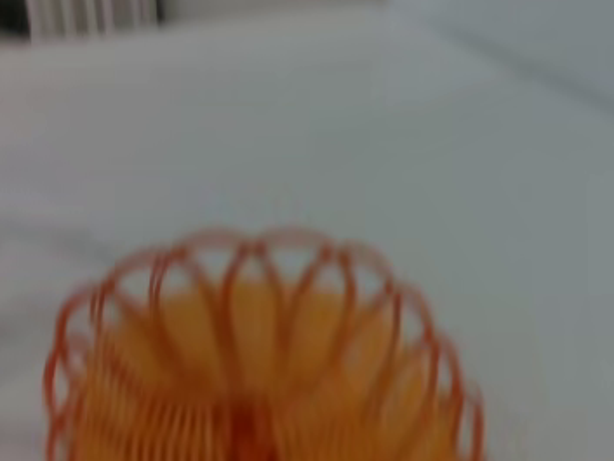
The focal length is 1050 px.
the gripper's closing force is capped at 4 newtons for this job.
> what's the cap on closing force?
4 newtons
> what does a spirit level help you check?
it shows whether a surface is level or upright.
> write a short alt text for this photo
a blurry close-up of an orange-red basket with a looped rim on a pale surface.
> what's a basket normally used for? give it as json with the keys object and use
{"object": "basket", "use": "holding or carrying things"}
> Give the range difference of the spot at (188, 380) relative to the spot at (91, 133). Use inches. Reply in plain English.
-10.8 inches.
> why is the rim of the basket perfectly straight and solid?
it isn't, the rim is made of open, overlapping loops.
